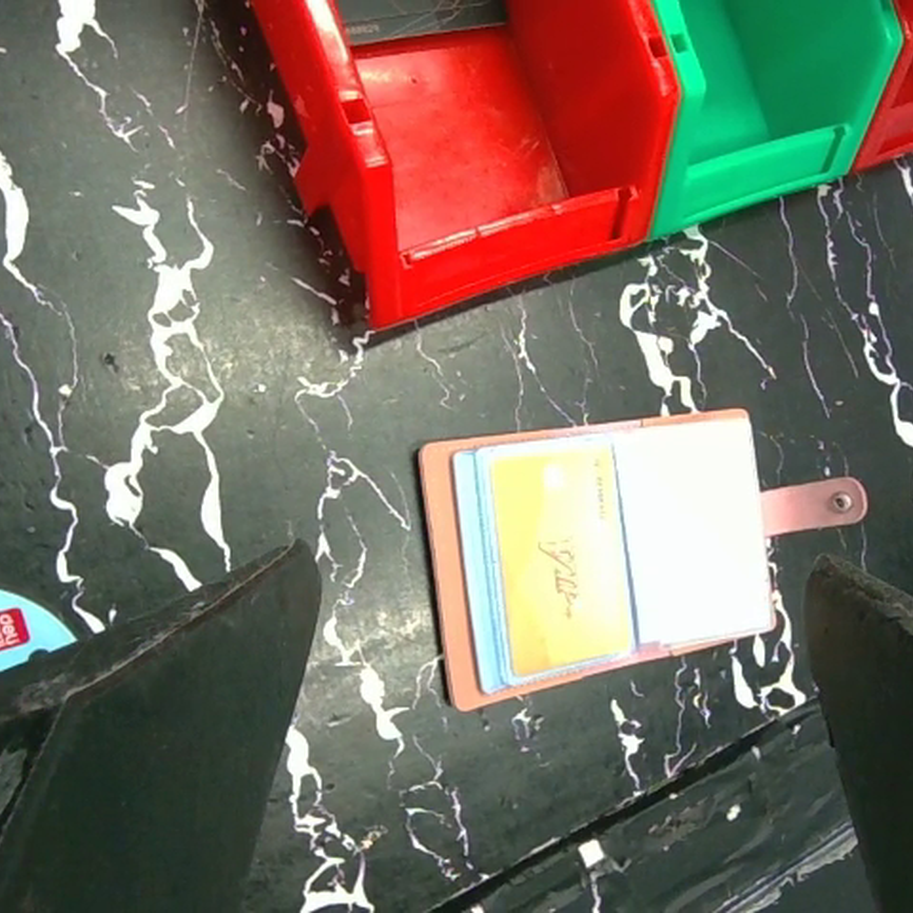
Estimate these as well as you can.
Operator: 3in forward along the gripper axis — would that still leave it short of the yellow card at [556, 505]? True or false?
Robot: True
